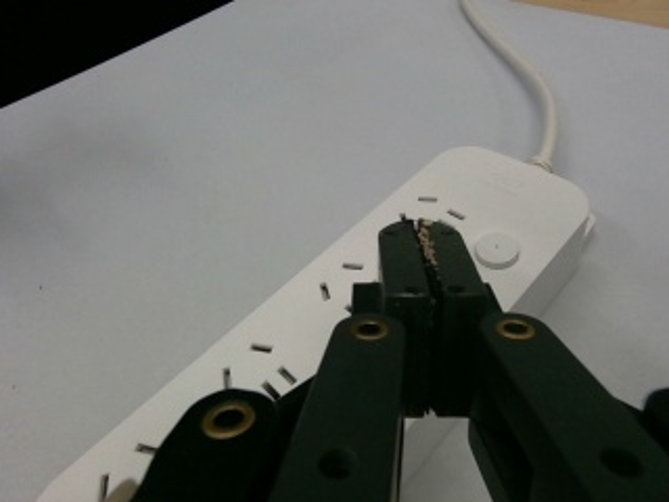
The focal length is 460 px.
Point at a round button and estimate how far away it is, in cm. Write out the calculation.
Location: (496, 249)
Edges: (475, 245), (517, 255)
Span in the image = sqrt((517 - 475)^2 + (255 - 245)^2) = 43 px
Real span ≈ 1.5 cm
Distance = focal length * real span / span in the image = 460 * 1.5 / 43 = 16.0 cm
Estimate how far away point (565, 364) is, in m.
0.064
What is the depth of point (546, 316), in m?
0.177
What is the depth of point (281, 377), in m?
0.139
